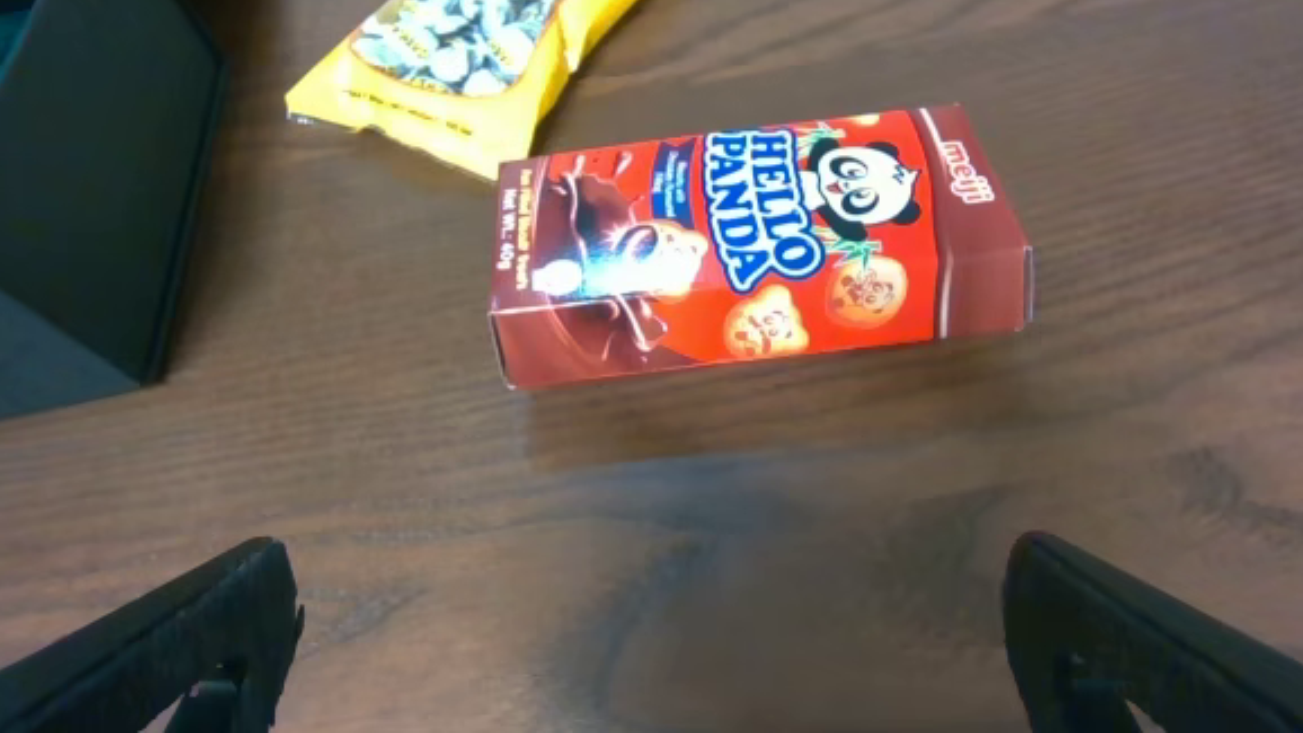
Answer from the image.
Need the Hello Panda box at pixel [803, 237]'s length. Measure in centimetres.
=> 13.7 cm.
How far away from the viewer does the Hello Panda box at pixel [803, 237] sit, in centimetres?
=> Somewhere near 19.1 cm.
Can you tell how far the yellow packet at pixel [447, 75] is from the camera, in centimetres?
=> About 27.9 cm.
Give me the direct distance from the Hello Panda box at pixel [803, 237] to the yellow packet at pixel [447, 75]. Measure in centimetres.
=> The distance is about 16.2 cm.
